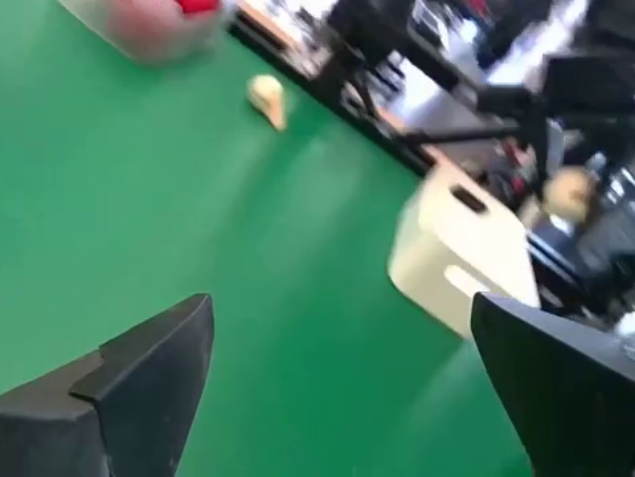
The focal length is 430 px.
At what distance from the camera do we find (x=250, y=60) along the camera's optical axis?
630mm

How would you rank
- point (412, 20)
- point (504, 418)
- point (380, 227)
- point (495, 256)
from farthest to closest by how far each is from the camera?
point (412, 20), point (380, 227), point (495, 256), point (504, 418)

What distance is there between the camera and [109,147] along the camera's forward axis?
1.181 feet

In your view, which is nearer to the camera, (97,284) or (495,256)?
(97,284)

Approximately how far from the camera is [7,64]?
0.352 metres

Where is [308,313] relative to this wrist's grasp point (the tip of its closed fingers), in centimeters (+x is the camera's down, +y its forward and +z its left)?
(4.5, 26.5, 1.4)

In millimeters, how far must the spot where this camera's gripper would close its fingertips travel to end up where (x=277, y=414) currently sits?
215

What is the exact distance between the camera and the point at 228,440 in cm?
26.5

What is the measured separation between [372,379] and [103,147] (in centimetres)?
30.2

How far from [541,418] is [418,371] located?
0.344 metres

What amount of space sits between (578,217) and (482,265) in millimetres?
96

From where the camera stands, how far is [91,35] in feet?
1.460

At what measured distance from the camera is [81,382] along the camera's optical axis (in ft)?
0.201

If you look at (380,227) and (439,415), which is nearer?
(439,415)

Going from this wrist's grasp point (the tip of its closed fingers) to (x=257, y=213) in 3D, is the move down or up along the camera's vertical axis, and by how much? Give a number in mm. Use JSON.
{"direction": "up", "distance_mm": 44}

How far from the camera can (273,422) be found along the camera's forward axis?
0.290m

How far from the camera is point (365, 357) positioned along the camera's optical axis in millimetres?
381

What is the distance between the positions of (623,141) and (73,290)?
420 mm

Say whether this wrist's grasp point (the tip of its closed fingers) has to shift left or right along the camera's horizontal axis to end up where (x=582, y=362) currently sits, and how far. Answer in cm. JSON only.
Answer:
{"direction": "right", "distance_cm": 3.7}

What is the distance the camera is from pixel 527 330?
8.5 cm

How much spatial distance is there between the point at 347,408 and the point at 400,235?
24.6 centimetres

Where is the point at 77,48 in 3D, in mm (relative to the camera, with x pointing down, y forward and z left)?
(-189, 418, 240)

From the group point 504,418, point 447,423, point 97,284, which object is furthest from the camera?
point 504,418

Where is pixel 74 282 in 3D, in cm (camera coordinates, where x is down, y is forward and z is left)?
(2.9, 27.1, 15.7)

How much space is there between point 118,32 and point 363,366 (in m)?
0.415

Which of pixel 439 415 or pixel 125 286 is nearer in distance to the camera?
pixel 125 286

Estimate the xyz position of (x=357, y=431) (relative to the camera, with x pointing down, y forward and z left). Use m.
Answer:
(0.147, 0.326, -0.031)
